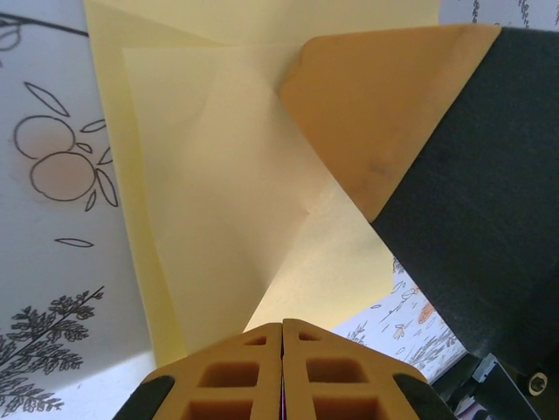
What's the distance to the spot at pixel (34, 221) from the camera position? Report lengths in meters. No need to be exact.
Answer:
Approximately 0.06 meters.
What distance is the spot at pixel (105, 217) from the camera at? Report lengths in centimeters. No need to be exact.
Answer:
The camera is 7 centimeters from the spot at pixel (105, 217).
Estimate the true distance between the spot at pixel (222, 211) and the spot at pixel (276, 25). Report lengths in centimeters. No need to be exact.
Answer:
~4 centimeters
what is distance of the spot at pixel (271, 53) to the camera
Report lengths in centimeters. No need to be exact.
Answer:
Somewhere near 8 centimeters.
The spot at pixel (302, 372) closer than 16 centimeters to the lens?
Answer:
Yes.
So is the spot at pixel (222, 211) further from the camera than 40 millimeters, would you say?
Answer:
Yes.
